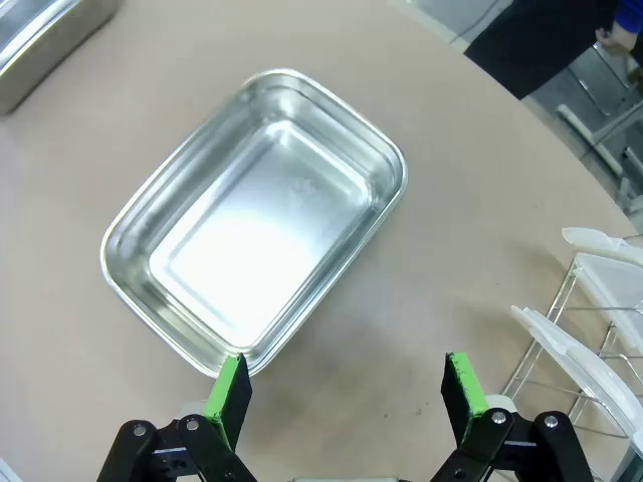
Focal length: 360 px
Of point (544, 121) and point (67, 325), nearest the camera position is point (67, 325).
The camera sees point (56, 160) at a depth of 0.257 m.
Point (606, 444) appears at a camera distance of 0.262 m.
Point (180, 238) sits 0.256 m from the camera.
